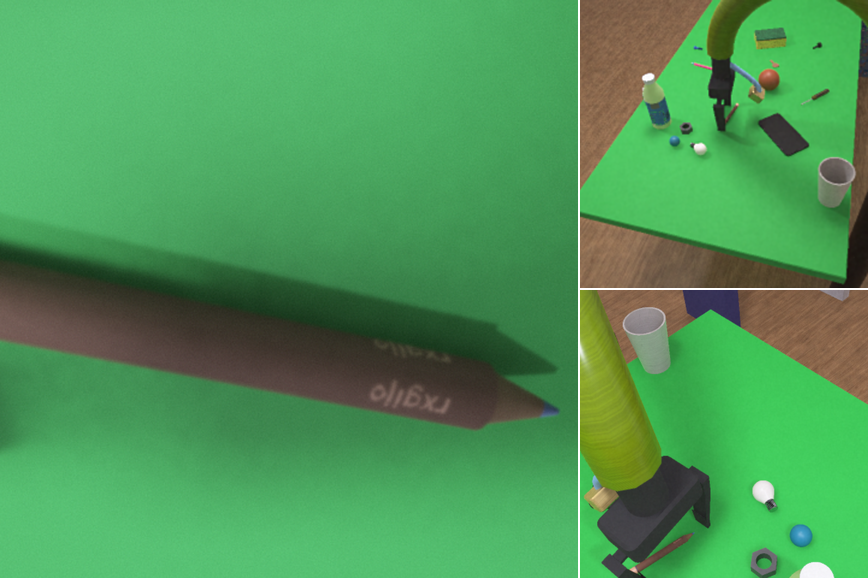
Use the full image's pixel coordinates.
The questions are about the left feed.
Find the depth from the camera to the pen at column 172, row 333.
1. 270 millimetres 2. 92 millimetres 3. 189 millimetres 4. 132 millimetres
2. 92 millimetres
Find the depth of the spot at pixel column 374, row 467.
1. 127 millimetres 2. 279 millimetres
1. 127 millimetres
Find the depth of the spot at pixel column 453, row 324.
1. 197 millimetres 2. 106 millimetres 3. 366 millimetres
2. 106 millimetres
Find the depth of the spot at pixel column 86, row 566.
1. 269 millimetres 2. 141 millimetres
2. 141 millimetres
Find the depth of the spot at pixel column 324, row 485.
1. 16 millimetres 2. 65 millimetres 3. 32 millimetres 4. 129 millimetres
4. 129 millimetres
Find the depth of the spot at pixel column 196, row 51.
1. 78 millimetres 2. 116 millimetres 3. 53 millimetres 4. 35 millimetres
1. 78 millimetres
